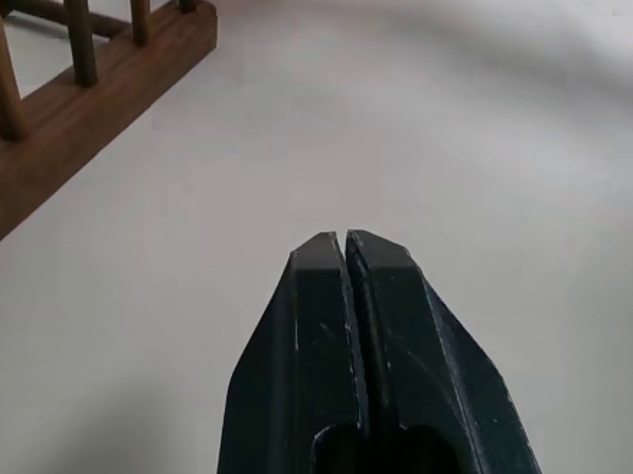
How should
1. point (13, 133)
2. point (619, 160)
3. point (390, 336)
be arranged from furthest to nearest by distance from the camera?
point (619, 160) > point (13, 133) > point (390, 336)

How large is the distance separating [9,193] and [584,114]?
0.793 feet

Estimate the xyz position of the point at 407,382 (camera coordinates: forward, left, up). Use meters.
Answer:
(0.064, -0.010, -0.016)

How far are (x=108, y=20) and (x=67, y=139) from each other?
8.5 cm

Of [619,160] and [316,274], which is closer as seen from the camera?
[316,274]

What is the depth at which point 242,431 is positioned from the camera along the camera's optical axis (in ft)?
0.205

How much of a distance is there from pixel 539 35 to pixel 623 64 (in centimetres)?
4.6

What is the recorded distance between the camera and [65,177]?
0.617 feet

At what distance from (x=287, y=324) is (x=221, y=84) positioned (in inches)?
7.51

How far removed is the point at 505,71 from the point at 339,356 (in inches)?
10.00

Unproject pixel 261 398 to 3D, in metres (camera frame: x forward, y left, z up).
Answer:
(0.065, 0.006, -0.018)

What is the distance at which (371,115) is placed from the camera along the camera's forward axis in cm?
23.7

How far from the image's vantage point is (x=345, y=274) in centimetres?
8.0

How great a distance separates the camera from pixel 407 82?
260mm

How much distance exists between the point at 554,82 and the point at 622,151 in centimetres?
5.5

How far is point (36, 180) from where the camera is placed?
0.582 feet

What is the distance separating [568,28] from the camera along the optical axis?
332 millimetres

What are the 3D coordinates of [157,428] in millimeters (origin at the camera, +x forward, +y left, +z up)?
(132, 36, -44)

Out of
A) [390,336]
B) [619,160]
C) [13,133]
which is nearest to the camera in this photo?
[390,336]

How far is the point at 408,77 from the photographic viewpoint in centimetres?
26.5

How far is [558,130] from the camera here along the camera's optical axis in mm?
251

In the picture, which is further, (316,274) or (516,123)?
(516,123)
